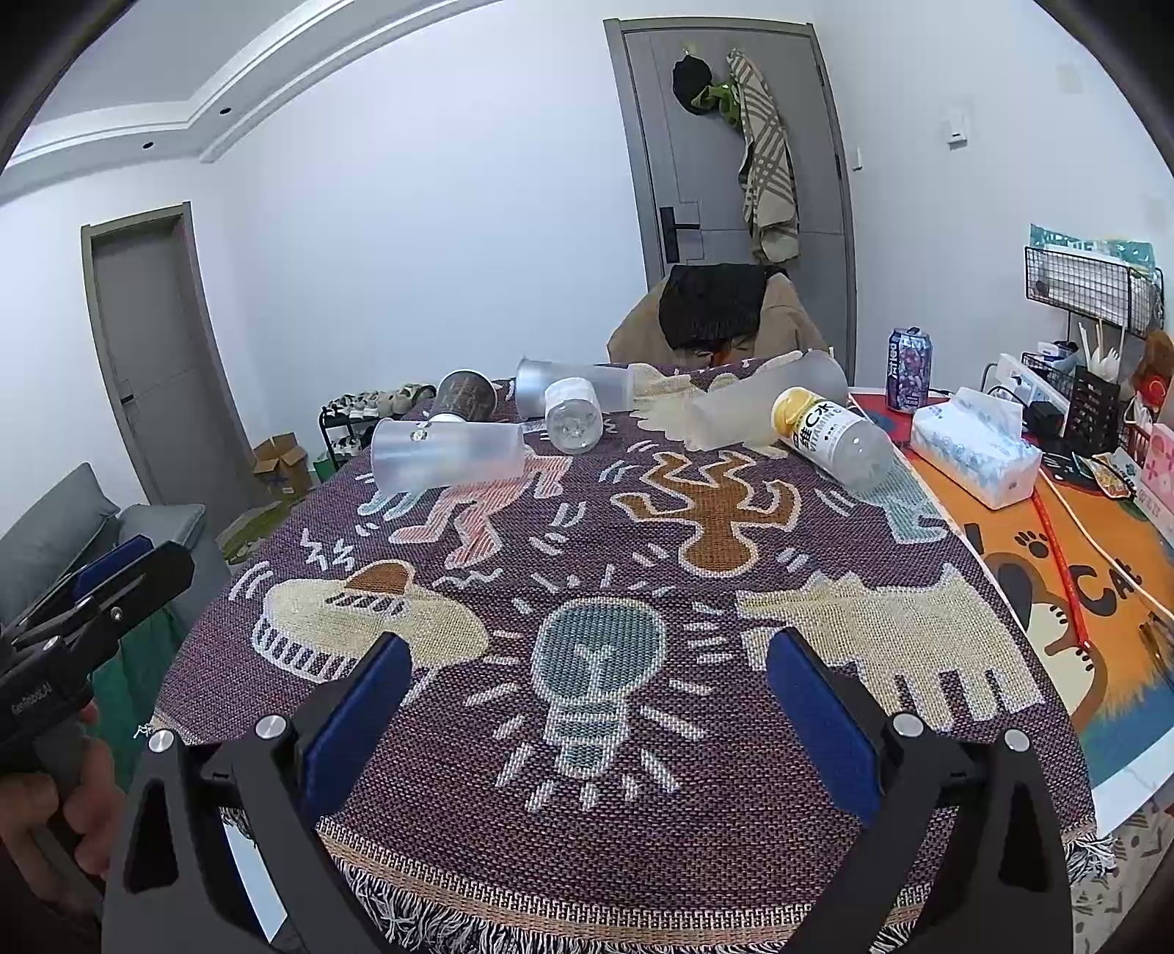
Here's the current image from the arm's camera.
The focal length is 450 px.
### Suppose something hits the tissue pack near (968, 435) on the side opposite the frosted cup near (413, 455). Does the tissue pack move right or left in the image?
Left

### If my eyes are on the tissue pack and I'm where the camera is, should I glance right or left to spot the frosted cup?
Left

